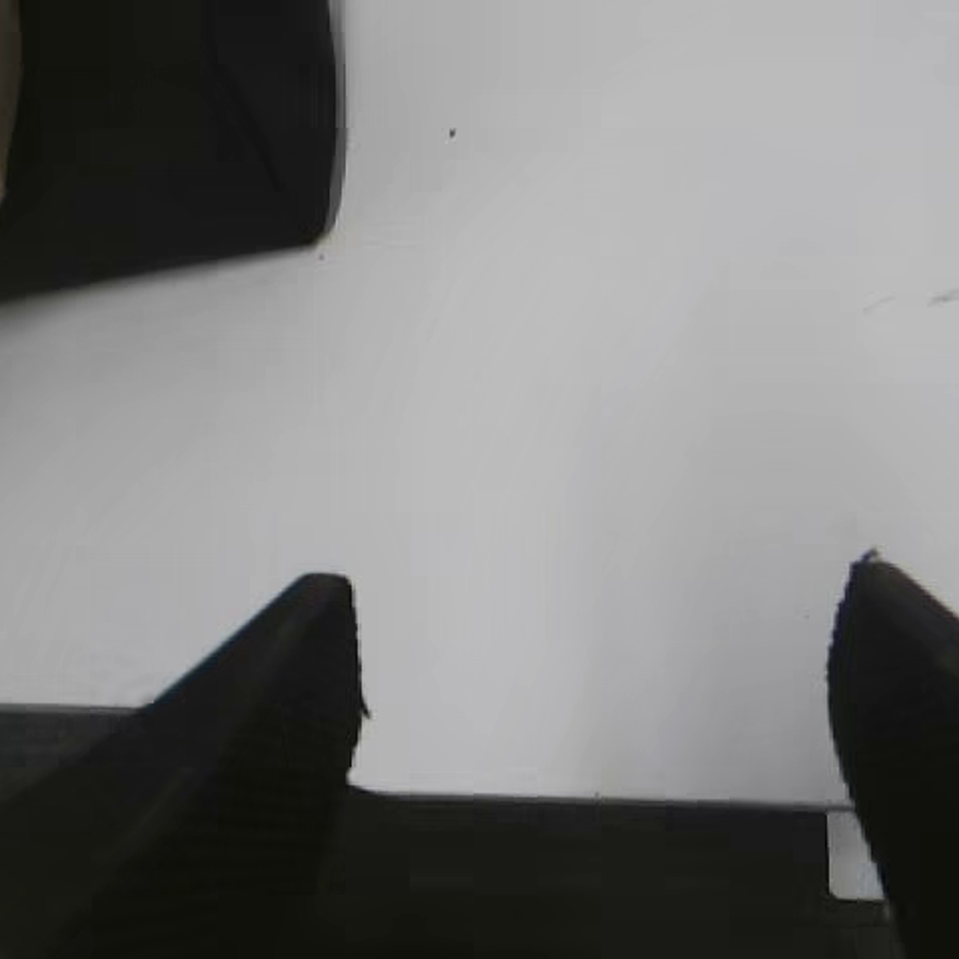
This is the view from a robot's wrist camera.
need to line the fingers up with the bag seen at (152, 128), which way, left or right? Left
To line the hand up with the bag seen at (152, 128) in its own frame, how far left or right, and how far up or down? 0.147 m to the left / 0.031 m up
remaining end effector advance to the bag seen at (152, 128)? Roughly 0.257 m
